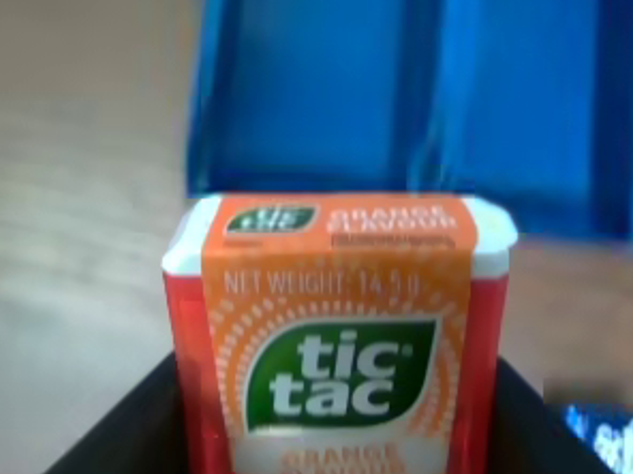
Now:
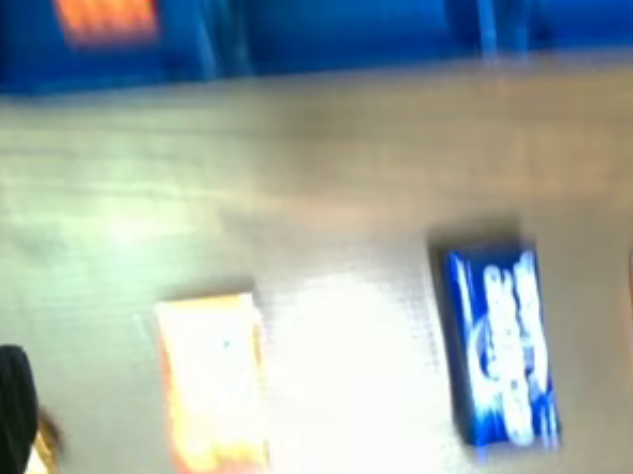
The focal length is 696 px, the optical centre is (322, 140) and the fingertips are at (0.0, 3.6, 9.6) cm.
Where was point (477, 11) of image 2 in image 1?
[630, 197]
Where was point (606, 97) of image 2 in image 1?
out of view
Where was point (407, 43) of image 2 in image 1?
[556, 210]
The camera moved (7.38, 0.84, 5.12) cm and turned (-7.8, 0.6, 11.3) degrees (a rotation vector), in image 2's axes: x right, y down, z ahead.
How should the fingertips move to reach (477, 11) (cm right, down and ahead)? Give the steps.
In image 1: (630, 197)
Lens distortion: small
Corrected for the turn = (630, 197) rotated by (7.8, -0.6, -11.3) degrees = (618, 42)
Shift in x = 618 - 477 = 141 px
Pixels from centre = 618 - 322 = 296 px
Depth = (focal length · move right - pixels from centre · move ahead) / shift = (696 · 7.38 - 296 · 5.12) / 141 = (5136.48 - 1515.52) / 141 = 3620.96 / 141 = 25.7 cm
Right of the camera = (x - centre x) · depth / focal length = (477 - 322) · 25.7 / 696 = 5.7 cm
Down from the camera = (y - centre y) · depth / focal length = (11 - 140) · 25.7 / 696 = -4.8 cm
From the fingertips = (right, down, depth) - fingertips = (5.7, -4.8, 25.7) - (0.0, 3.6, 9.6) = (5.7, -8.4, 16.1) cm
Between the fingers? no
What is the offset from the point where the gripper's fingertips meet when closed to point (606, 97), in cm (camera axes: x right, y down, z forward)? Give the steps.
In image 1: out of view, so can't triangulate
Depth ≈ 29.5 cm
Right of the camera = (x - centre x) · depth / focal length = (606 - 322) · 29.5 / 696 = 12.0 cm
Down from the camera = (y - centre y) · depth / focal length = (97 - 140) · 29.5 / 696 = -1.8 cm
From the fingertips = (right, down, depth) - fingertips = (12.0, -1.8, 29.5) - (0.0, 3.6, 9.6) = (12.0, -5.4, 19.9) cm
Between the fingers? no
